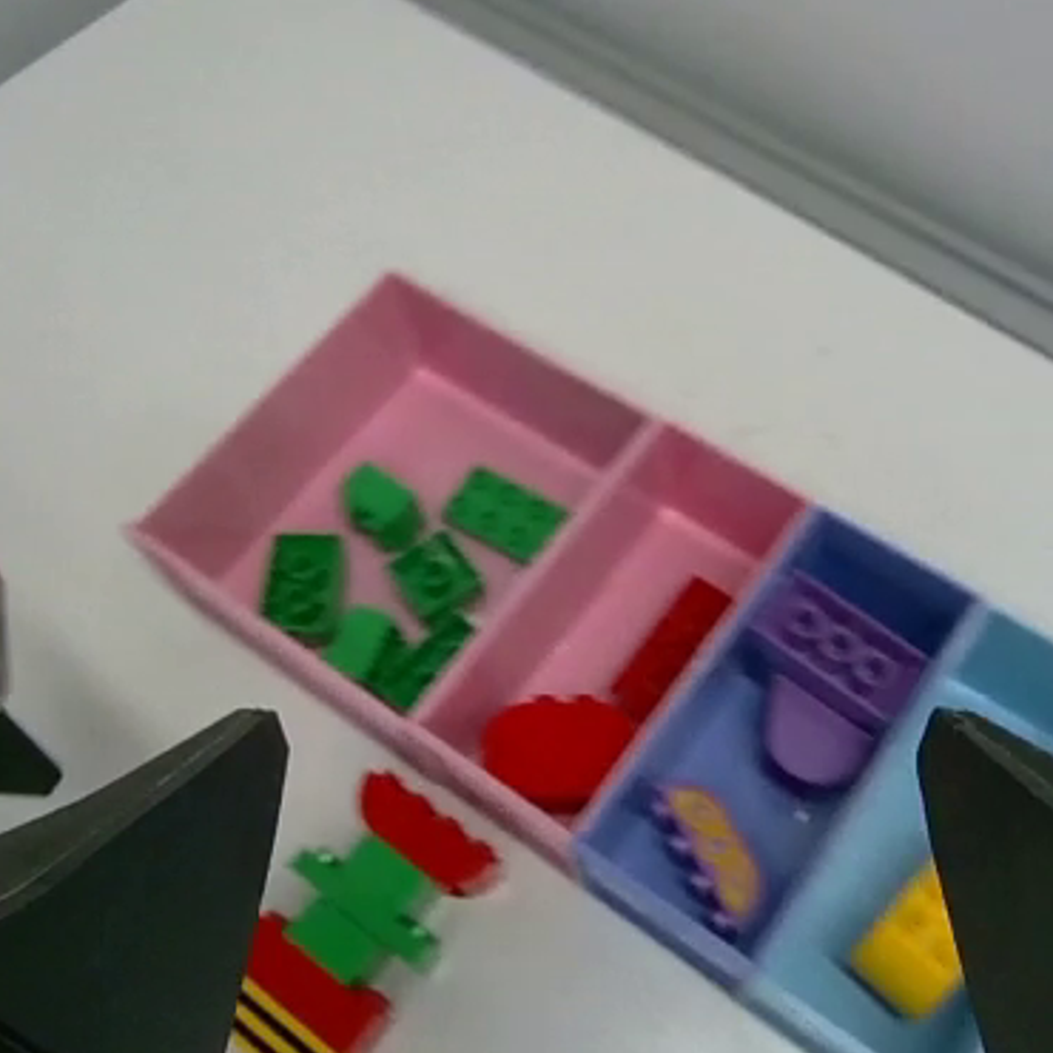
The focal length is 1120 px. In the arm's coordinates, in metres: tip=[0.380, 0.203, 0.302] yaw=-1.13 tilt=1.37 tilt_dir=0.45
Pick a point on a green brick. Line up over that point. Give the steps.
Green brick: pixel (305, 573)
Going straight down, the gripper lands at: (640, 1037)
Error right in the picture ≈ -0.145 m
Error up in the picture ≈ 0.191 m
Picture right, in the arm's axes = (cos(yaw), sin(yaw)) = (cos(-1.13), sin(-1.13)) = (0.427, -0.904)
Picture up, in the arm's axes = (-sin(yaw), cos(yaw)) = (0.904, 0.427)
Move = error right × picture right + error up × picture up = -0.145 × (0.427, -0.904) + 0.191 × (0.904, 0.427) = (0.111, 0.213) m
Target = tip + move = (0.380, 0.203) + (0.111, 0.213) = (0.491, 0.416) m
Length of the move = √(0.111² + 0.213²) = 0.240 m
Already lined up (within 0.02 m)? 0.240 ≥ 0.02, so no
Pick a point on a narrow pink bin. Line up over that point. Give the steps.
Narrow pink bin: pixel (414, 388)
Going straight down, the gripper lands at: (640, 1037)
Error right in the picture ≈ -0.108 m
Error up in the picture ≈ 0.301 m
Picture right, in the arm's axes = (cos(yaw), sin(yaw)) = (cos(-1.13), sin(-1.13)) = (0.427, -0.904)
Picture up, in the arm's axes = (-sin(yaw), cos(yaw)) = (0.904, 0.427)
Move = error right × picture right + error up × picture up = -0.108 × (0.427, -0.904) + 0.301 × (0.904, 0.427) = (0.226, 0.226) m
Target = tip + move = (0.380, 0.203) + (0.226, 0.226) = (0.606, 0.429) m
Length of the move = √(0.226² + 0.226²) = 0.320 m
Already lined up (within 0.02 m)? 0.320 ≥ 0.02, so no
